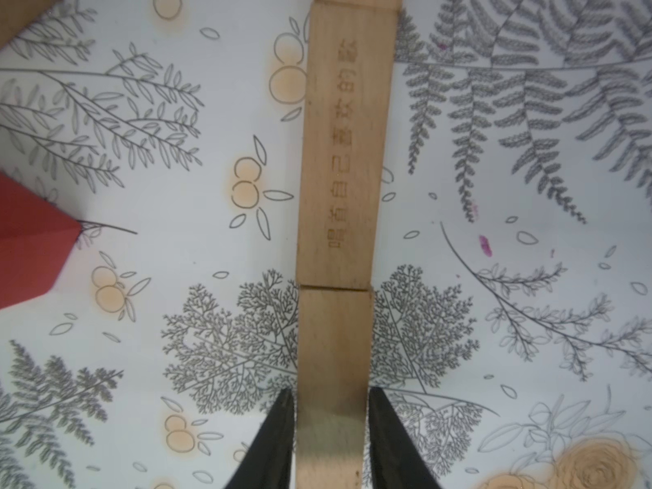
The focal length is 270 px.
The red block left of the gripper?

Yes.

What is the forward (approach-axis) distance from the jaw tips to the plain wooden bar at (336, 313)? Tell me briefly.

About 0.7 cm along the axis.

Please state the horizontal and vertical adjustment that aligns the gripper's axis with the plain wooden bar at (336, 313). Tell me briefly.

Move the gripper 0.2 cm right and 3.1 cm up.

